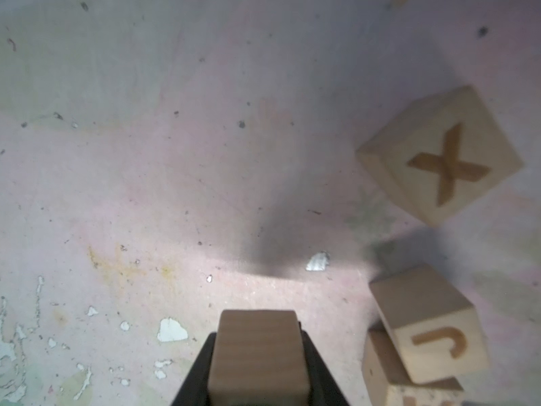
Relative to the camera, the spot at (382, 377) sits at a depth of 4.2in.
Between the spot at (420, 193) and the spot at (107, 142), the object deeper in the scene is the spot at (107, 142).
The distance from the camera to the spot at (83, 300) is 5.3in.
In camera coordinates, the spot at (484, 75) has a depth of 3.8in.
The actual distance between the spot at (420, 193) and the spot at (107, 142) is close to 5.4in.
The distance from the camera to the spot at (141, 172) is 4.4in.
